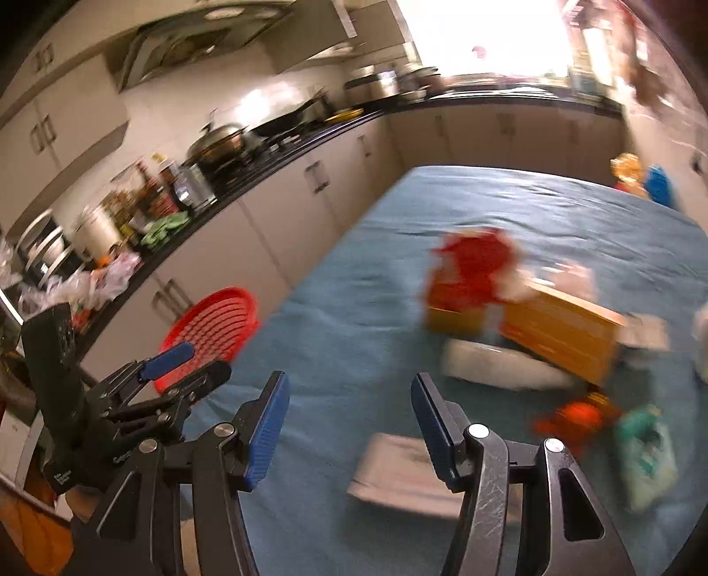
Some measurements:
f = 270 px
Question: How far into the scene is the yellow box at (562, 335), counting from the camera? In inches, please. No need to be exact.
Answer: Roughly 6 in.

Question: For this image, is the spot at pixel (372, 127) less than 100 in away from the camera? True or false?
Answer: true

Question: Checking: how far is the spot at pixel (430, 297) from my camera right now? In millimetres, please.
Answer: The spot at pixel (430, 297) sits about 235 mm away.

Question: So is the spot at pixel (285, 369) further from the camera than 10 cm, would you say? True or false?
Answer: true

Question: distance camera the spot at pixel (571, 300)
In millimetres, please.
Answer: The depth is 150 mm.

